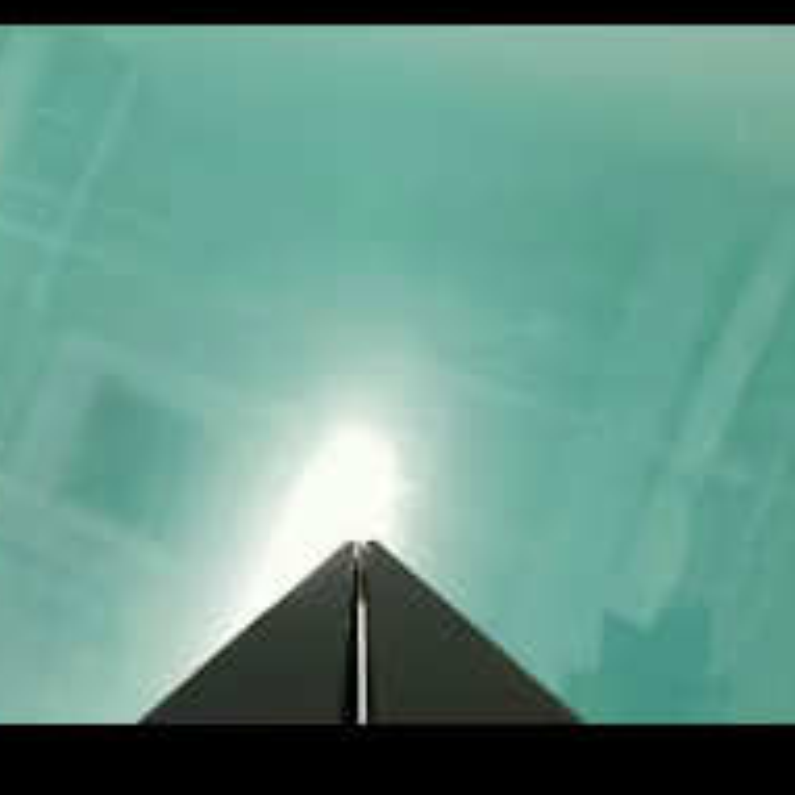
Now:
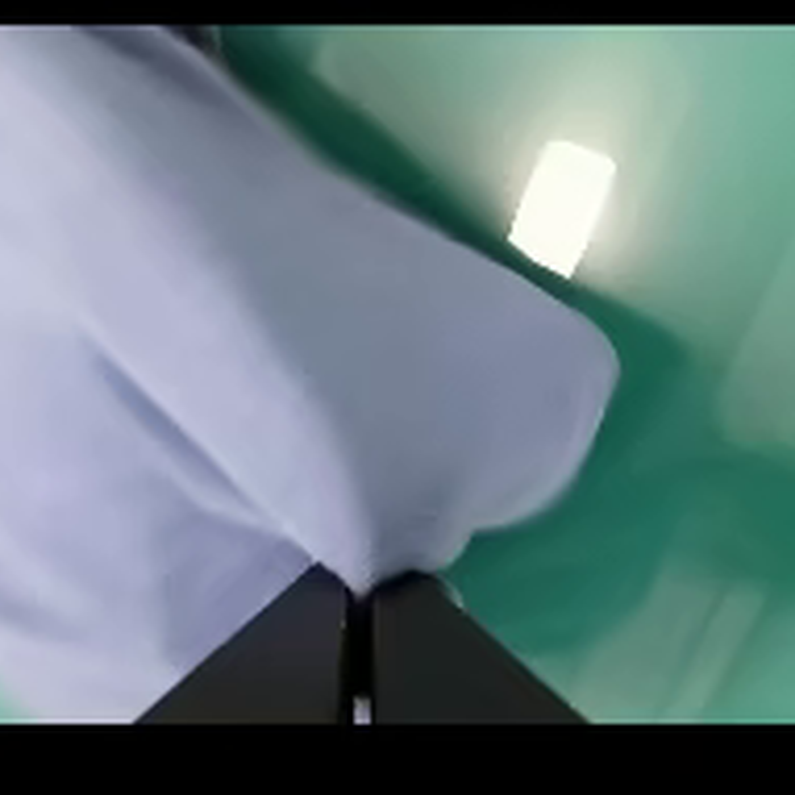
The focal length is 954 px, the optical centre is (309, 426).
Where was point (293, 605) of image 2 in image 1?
on the gripper
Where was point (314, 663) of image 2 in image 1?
on the gripper
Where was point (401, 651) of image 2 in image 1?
on the gripper
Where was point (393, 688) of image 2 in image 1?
on the gripper
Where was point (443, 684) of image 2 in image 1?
on the gripper
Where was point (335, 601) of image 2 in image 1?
on the gripper
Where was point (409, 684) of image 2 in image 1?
on the gripper
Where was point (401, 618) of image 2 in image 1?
on the gripper
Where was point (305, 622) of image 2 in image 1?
on the gripper
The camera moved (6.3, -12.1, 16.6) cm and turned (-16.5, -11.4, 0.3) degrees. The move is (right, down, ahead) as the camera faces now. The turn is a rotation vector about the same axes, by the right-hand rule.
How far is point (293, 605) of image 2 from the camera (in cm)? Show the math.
Match in image 1: it moves with the camera, so can't triangulate
Depth ≈ 13.7 cm
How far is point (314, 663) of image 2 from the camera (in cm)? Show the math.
Match in image 1: it moves with the camera, so can't triangulate
Depth ≈ 11.9 cm
